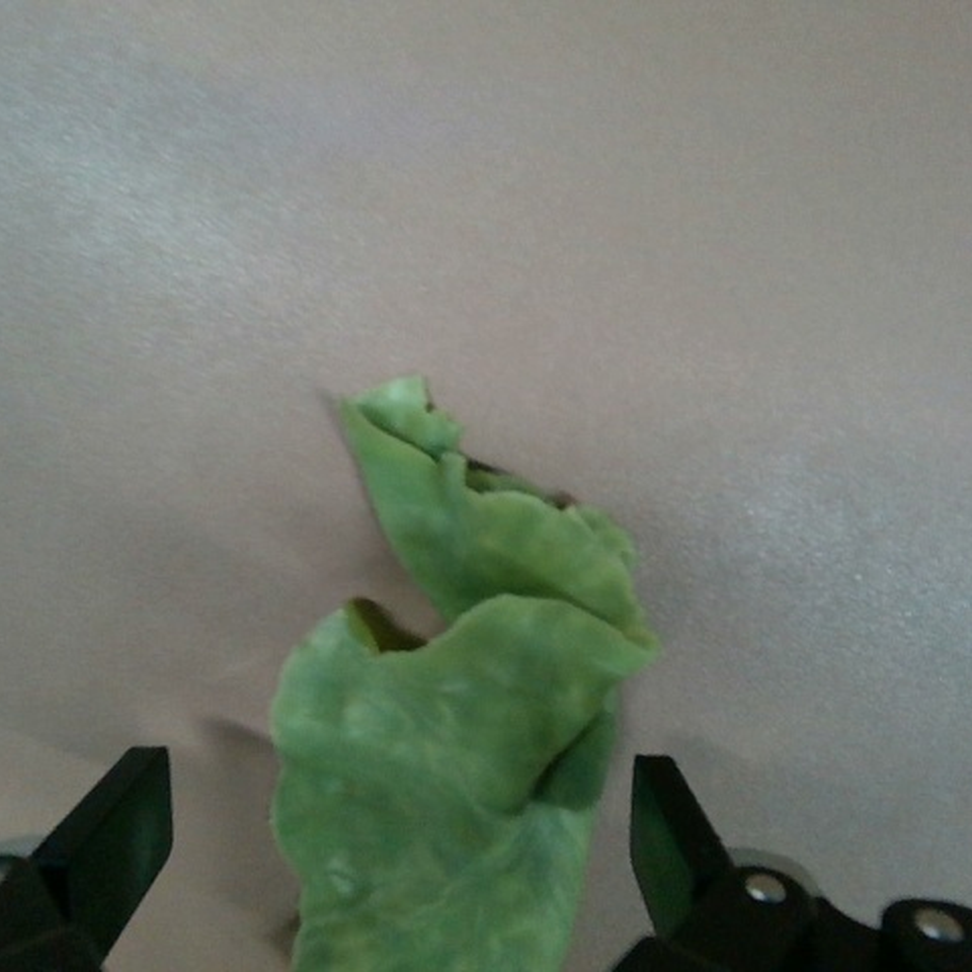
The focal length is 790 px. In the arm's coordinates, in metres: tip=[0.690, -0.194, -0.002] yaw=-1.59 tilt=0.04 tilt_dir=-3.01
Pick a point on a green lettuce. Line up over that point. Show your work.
Green lettuce: pixel (442, 760)
Spot straight below the gripper: (402, 791)
Gap right in the picture ≈ 0.009 m
Gap up in the picture ≈ 0.011 m
Picture right, in the arm's axes = (cos(yaw), sin(yaw)) = (cos(-1.59), sin(-1.59)) = (-0.019, -1.000)
Picture up, in the arm's axes = (-sin(yaw), cos(yaw)) = (1.000, -0.019)
Move = gap right · picture right + gap up · picture up = 0.009 · (-0.019, -1.000) + 0.011 · (1.000, -0.019) = (0.011, -0.009) m
New position = tip + move = (0.690, -0.194) + (0.011, -0.009) = (0.701, -0.203) m
Length of the move = √(0.011² + (-0.009)²) = 0.014 m
Lined up already (within 0.02 m)? 0.014 < 0.02, so yes
